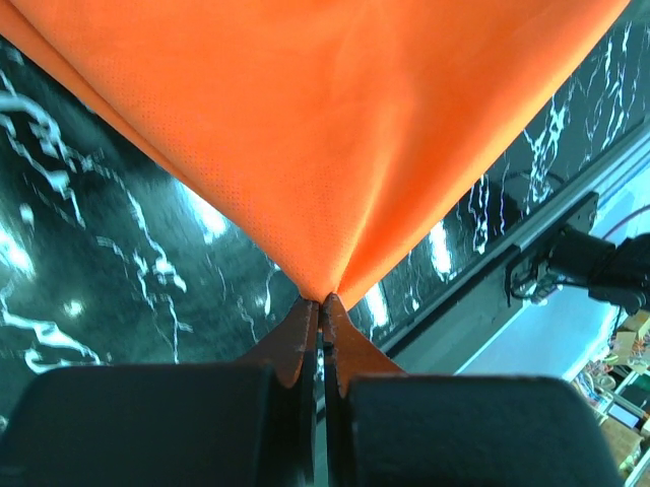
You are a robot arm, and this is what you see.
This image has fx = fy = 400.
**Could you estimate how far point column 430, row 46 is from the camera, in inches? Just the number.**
7.8

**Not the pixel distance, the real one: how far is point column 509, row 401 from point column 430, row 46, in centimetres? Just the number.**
20.5

